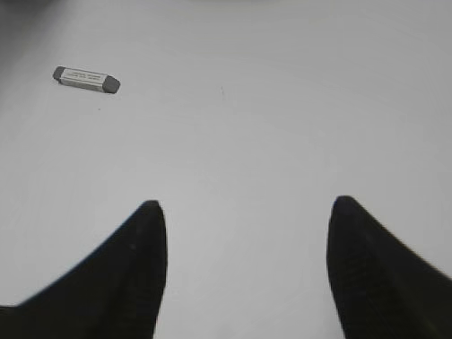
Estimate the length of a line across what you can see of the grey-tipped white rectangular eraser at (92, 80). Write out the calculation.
Real size ≈ 6.6 cm
Edges: (54, 73), (118, 86)
Size in the image = √((118 - 54)² + (86 - 73)²) = 65 px
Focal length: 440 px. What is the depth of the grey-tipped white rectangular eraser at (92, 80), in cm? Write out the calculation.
Depth = focal length · real size / size in the image = 440 · 6.6 / 65 = 44.7 cm
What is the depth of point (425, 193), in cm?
37.5
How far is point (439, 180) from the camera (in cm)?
38.0
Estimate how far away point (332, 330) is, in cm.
32.3
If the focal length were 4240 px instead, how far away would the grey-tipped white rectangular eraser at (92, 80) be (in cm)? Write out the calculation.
Depth = focal length · real size / size in the image = 4240 · 6.6 / 65 = 430.5 cm
